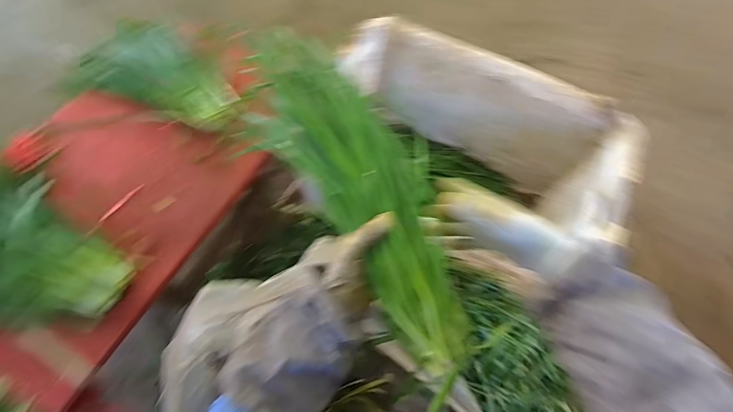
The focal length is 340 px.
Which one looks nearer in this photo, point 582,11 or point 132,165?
point 132,165

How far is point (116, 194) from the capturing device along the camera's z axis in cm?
65.6

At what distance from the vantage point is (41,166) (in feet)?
2.214

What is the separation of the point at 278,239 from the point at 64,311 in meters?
0.515

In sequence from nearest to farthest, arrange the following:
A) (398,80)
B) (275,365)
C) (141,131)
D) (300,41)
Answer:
(275,365) → (300,41) → (141,131) → (398,80)

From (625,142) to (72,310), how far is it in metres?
1.081

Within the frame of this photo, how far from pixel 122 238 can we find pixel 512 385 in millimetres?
816

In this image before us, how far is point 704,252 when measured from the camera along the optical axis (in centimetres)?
108.4

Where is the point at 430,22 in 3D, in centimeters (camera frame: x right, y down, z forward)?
(23.6, -68.0, 127.3)

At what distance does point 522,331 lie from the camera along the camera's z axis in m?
0.675

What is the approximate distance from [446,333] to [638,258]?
1.173m

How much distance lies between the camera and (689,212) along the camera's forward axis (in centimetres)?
112.2

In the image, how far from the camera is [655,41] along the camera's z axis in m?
1.186

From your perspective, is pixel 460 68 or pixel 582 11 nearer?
pixel 460 68

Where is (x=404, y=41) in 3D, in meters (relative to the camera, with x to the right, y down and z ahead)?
(0.096, -0.420, 0.874)

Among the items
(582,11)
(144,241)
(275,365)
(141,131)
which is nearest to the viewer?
(275,365)

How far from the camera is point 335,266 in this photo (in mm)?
382

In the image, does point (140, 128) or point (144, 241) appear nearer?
point (144, 241)

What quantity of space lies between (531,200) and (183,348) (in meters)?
0.997

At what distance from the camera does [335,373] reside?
0.368 meters

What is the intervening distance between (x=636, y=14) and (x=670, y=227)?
2.401 ft

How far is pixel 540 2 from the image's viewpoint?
124.0 cm

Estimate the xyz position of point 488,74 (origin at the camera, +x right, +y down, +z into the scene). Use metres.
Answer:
(0.303, -0.327, 0.853)
